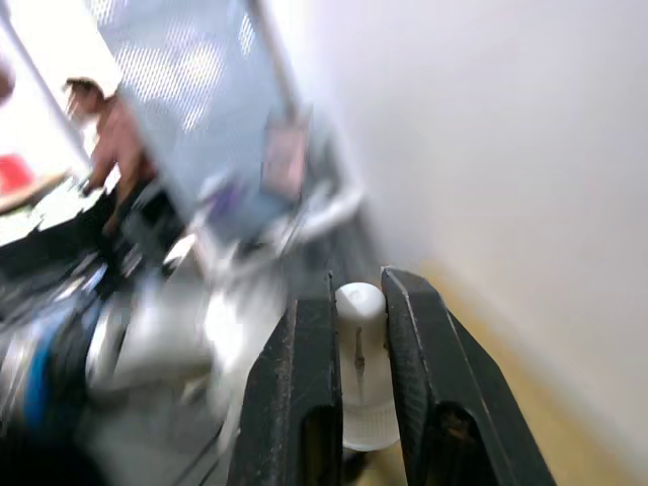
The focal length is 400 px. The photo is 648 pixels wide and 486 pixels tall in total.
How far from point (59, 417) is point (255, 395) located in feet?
0.808

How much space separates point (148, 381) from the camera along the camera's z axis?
0.236 meters

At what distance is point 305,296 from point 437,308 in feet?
0.087

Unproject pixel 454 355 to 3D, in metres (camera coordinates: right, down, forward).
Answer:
(0.022, 0.019, 0.066)

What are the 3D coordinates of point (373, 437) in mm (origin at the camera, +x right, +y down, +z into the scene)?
(13, 52, 105)

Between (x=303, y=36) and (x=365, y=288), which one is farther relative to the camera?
(x=303, y=36)

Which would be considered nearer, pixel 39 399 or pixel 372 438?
pixel 372 438

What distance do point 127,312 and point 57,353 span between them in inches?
1.77

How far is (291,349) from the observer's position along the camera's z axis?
0.223ft

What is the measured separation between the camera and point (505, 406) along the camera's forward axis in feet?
0.199

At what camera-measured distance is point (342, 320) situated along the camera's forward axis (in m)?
0.088

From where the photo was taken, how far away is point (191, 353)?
23.9 centimetres

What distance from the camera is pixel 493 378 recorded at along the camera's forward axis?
6.4 centimetres

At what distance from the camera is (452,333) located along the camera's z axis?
7.0 cm

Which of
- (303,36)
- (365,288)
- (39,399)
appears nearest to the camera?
(365,288)

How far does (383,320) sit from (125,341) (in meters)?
0.199

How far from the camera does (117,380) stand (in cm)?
23.1
